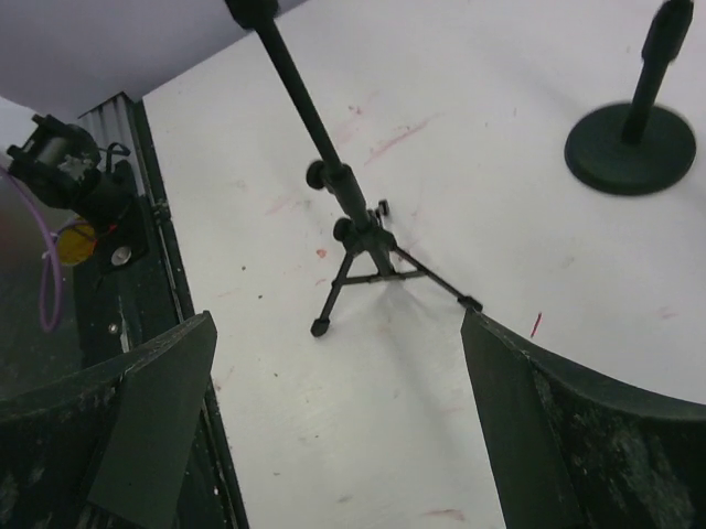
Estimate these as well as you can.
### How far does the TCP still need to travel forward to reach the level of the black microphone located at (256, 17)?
Around 130 millimetres forward.

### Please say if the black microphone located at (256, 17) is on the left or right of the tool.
Pretty sure it's left.

